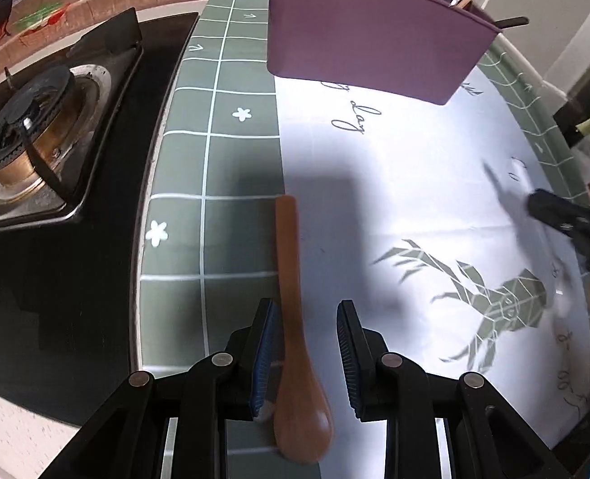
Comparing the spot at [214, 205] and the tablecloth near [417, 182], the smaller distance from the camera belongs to the spot at [214, 205].
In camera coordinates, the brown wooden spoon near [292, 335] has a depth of 13 centimetres.
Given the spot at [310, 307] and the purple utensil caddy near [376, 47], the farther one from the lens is the purple utensil caddy near [376, 47].
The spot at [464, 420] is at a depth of 5 centimetres.
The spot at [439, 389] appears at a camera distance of 6 centimetres.
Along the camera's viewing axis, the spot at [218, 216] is 15 centimetres out.
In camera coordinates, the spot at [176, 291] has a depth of 13 centimetres.
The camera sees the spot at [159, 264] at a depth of 14 centimetres.
